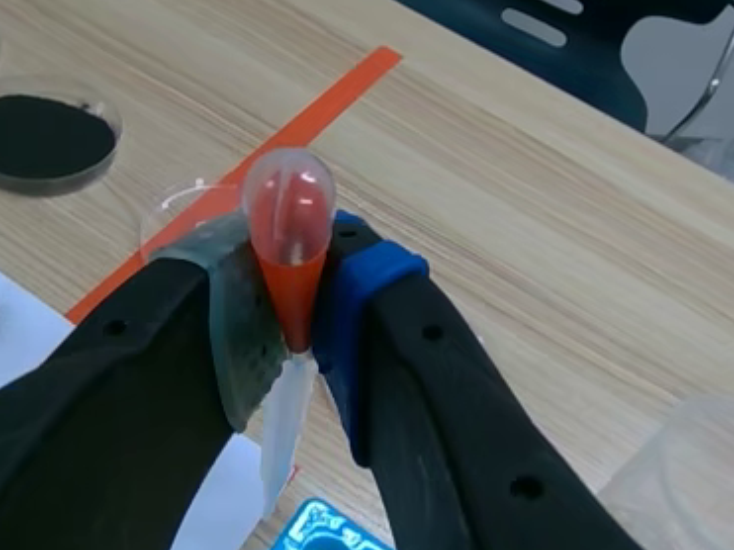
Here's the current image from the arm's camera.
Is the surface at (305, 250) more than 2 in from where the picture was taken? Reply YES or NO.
YES
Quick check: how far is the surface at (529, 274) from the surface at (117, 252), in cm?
About 23.5 cm
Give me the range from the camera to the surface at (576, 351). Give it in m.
About 0.438 m
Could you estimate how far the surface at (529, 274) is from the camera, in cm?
About 46.6 cm
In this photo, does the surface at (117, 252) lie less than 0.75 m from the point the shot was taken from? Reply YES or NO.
YES
